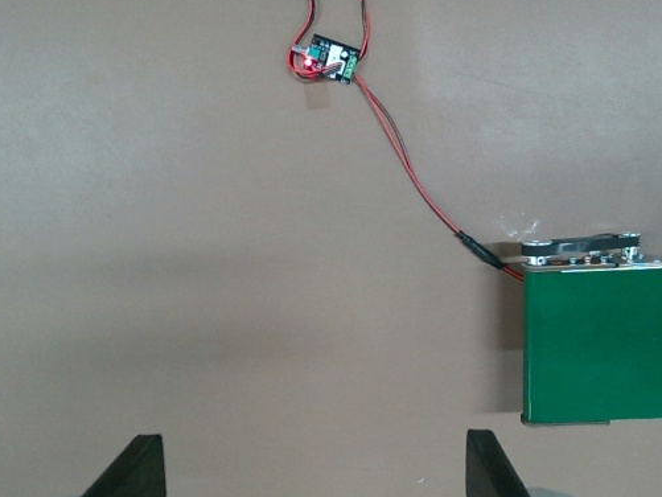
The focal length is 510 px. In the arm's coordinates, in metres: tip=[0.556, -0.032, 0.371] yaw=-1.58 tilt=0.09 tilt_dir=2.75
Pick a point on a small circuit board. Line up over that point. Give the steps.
Small circuit board: pixel (324, 53)
Going straight down, the gripper lands at: (352, 249)
Gap right in the picture ≈ -0.023 m
Gap up in the picture ≈ 0.195 m
Picture right, in the arm's axes = (cos(yaw), sin(yaw)) = (cos(-1.58), sin(-1.58)) = (-0.009, -1.000)
Picture up, in the arm's axes = (-sin(yaw), cos(yaw)) = (1.000, -0.009)
Move = gap right × picture right + gap up × picture up = -0.023 × (-0.009, -1.000) + 0.195 × (1.000, -0.009) = (0.195, 0.021) m
New position = tip + move = (0.556, -0.032) + (0.195, 0.021) = (0.751, -0.011) m
Length of the move = √(0.195² + 0.021²) = 0.196 m
Lined up already (within 0.02 m)? 0.196 ≥ 0.02, so no
